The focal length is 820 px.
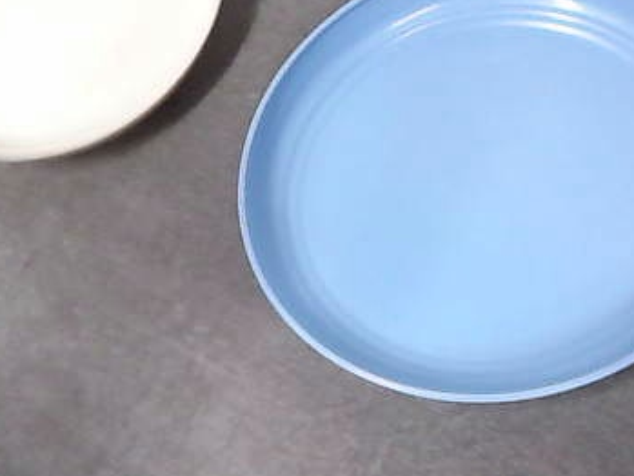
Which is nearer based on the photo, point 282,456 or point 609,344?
point 609,344

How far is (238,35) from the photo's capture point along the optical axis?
0.42m

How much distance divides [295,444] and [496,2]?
21.2 cm

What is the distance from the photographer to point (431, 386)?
309 mm

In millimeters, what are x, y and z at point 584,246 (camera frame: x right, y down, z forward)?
(103, 4, 329)

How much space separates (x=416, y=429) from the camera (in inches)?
12.57

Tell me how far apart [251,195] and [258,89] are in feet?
0.23

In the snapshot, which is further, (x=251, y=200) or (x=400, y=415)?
(x=251, y=200)

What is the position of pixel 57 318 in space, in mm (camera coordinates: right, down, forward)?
(-123, 38, 380)

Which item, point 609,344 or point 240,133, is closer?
point 609,344

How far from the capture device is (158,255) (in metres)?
0.38

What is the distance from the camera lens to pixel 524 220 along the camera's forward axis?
340 mm

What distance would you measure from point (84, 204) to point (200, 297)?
0.09 m

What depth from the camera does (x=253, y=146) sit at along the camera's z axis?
0.37 metres

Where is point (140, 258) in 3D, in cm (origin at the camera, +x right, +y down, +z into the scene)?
(-8.3, 1.0, 38.2)

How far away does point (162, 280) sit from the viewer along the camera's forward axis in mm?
374

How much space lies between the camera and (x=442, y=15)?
1.259 feet

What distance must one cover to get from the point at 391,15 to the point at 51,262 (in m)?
0.20

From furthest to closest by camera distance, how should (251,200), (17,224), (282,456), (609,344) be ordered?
1. (17,224)
2. (251,200)
3. (282,456)
4. (609,344)

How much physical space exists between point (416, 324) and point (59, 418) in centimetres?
16.6

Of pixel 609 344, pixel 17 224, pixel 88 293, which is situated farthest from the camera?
pixel 17 224

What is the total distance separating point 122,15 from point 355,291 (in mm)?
205

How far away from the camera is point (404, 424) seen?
32.1cm
